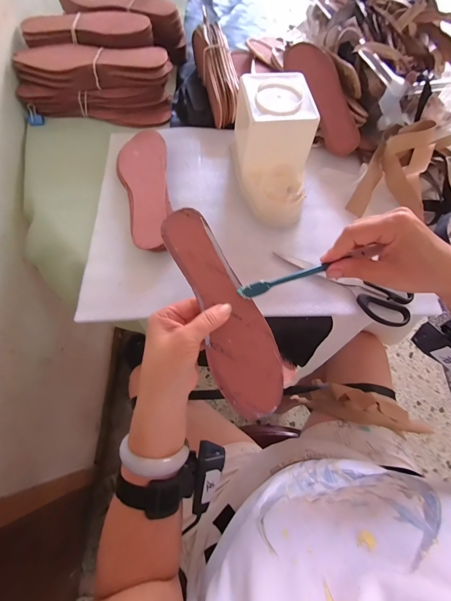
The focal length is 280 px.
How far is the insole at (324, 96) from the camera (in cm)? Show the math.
Edges: (296, 43), (354, 151)
Actual size across the view: about 21.5 cm
Size in pixels = sqrt((354 - 296)^2 + (151 - 43)^2) = 123 px
Distance from the camera = focal length * actual size / size in pixels = 280 * 21.5 / 123 = 48.9 cm
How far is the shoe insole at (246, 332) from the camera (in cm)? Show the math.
Edges: (189, 208), (264, 417)
Actual size across the view: about 23.5 cm
Size in pixels = sqrt((264 - 189)^2 + (417 - 208)^2) = 222 px
Distance from the camera = focal length * actual size / size in pixels = 280 * 23.5 / 222 = 29.6 cm
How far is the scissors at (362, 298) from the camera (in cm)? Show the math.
Edges: (275, 254), (414, 297)
Actual size across the view: about 20.9 cm
Size in pixels = sqrt((414 - 275)^2 + (297 - 254)^2) = 145 px
Distance from the camera = focal length * actual size / size in pixels = 280 * 20.9 / 145 = 40.4 cm
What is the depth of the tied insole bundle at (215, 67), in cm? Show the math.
Edges: (202, 8), (234, 120)
Actual size across the view: about 22.0 cm
Size in pixels = sqrt((234 - 202)^2 + (120 - 8)^2) = 116 px
Distance from the camera = focal length * actual size / size in pixels = 280 * 22.0 / 116 = 53.1 cm
